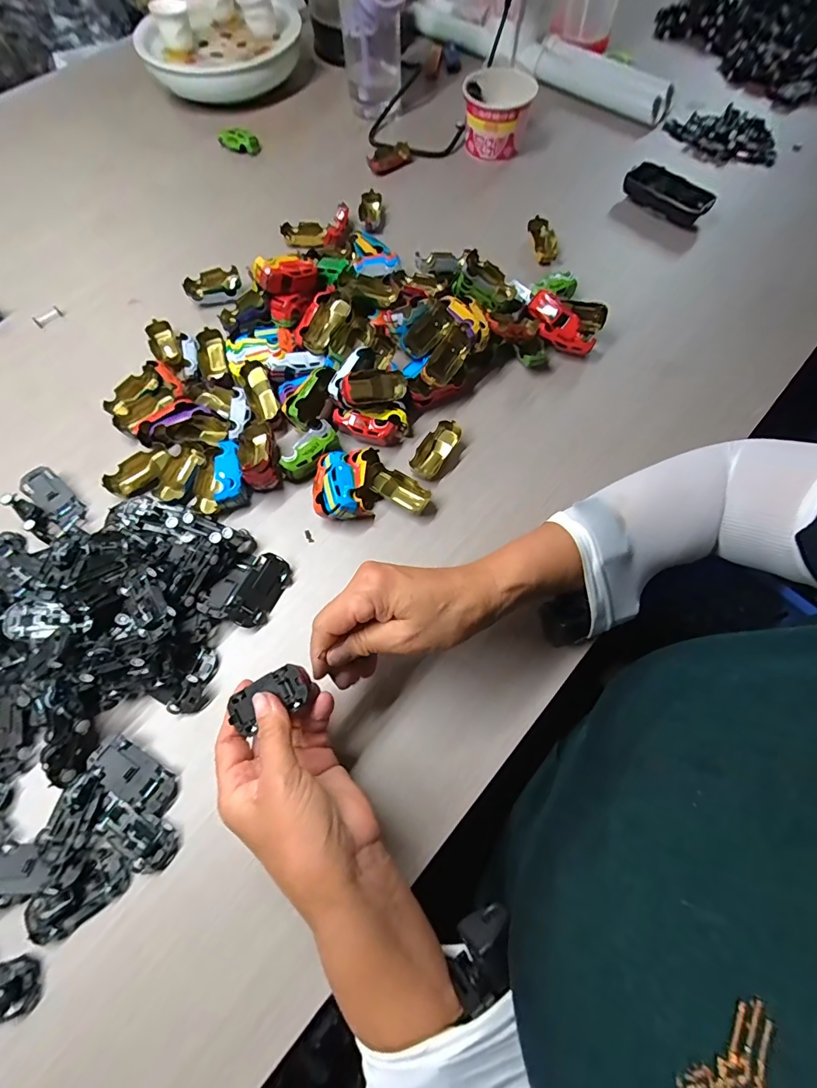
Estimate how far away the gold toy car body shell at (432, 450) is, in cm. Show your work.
Endpoints: (453, 420), (422, 479)
Real size ≈ 6.6 cm
Apparent size = √((453 − 422)² + (479 − 420)²) = 67 px
Focal length ≈ 440 px
Distance from the camera = focal length × real size / apparent size = 440 × 6.6 / 67 = 43.3 cm
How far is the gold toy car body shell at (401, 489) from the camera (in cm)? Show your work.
Endpoints: (374, 475), (431, 506)
Real size ≈ 6.2 cm
Apparent size = √((431 − 374)² + (506 − 475)²) = 65 px
Distance from the camera = focal length × real size / apparent size = 440 × 6.2 / 65 = 42.0 cm
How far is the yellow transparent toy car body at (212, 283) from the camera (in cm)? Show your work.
Endpoints: (186, 295), (241, 279)
Real size ≈ 6.8 cm
Apparent size = √((241 − 186)² + (295 − 279)²) = 57 px
Distance from the camera = focal length × real size / apparent size = 440 × 6.8 / 57 = 52.5 cm
